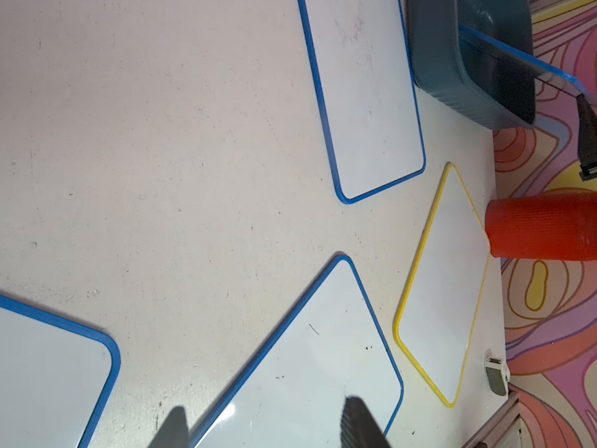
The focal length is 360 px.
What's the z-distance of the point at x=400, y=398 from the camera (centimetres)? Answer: around 47.0cm
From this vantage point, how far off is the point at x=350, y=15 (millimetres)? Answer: around 431mm
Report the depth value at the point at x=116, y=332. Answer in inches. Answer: around 8.7in
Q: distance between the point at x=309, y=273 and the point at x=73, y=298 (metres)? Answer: around 0.216m
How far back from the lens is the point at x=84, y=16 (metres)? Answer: around 0.216m
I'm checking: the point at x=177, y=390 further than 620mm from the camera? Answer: no
